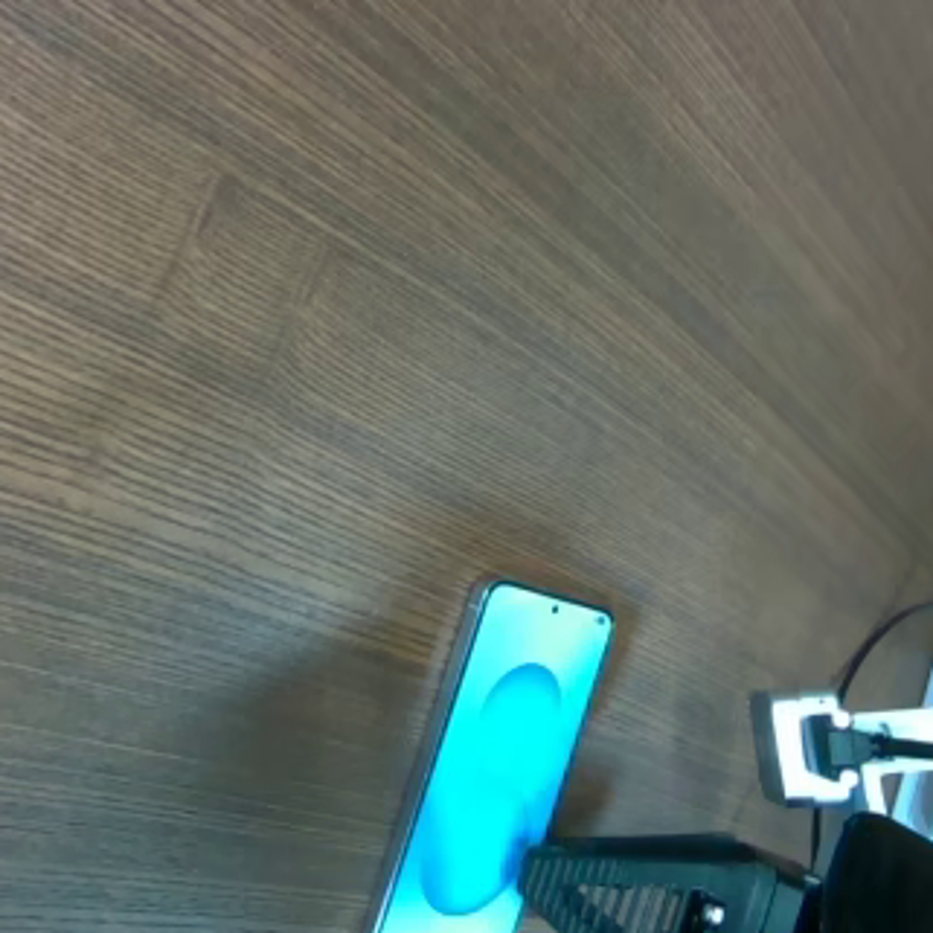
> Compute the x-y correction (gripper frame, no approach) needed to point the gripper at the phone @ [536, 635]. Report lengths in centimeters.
right: 5.3 / down: 10.7
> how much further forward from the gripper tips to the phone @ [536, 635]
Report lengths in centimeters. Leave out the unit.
20.9
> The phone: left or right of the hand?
right
